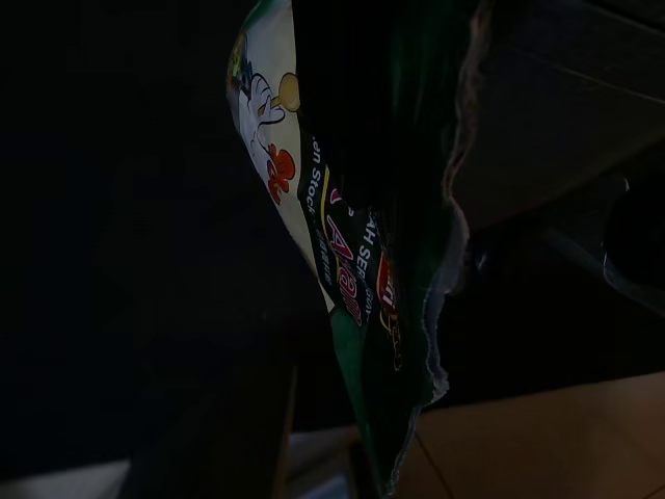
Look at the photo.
- measured distance the green printed packet near (353,260) to the point at (451,72): 7 centimeters.
- 3D dist the point at (435,35) to the point at (327,197): 6 centimeters.
- nearer to lens (the green printed packet near (353,260) / the point at (346,436)): The green printed packet near (353,260).
- viewer distance to the point at (327,197): 12 centimeters.
- the point at (451,72) camera depth: 6 centimeters.
- viewer distance to the point at (261,315): 61 centimeters.
